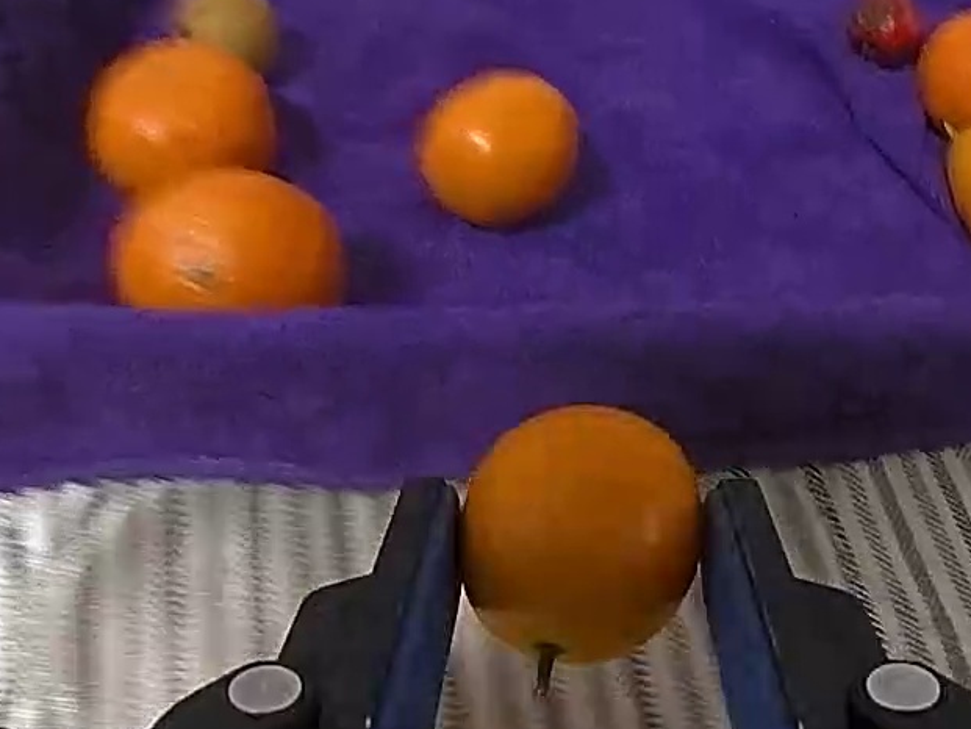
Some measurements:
Using screen coordinates where y increases downward, is the dy needed to move a cursor from the small red fruit @ <885, 25> to the tangerine @ <224, 238> positive or negative? Positive.
If the oval orange fruit @ <494, 140> slides left in the image, does the sideways gap between it and the small red fruit @ <885, 25> get smaller? No.
If the box drawn around the tangerine @ <224, 238> is expanded until it covers the small red fruit @ <885, 25> too, which vertical edge of the box stays where it was, the left or right one? Left.
If we want the oval orange fruit @ <494, 140> and the tangerine @ <224, 238> less likely to touch, which way should the tangerine @ <224, 238> be nudged sideways in the picture, left or right? Left.
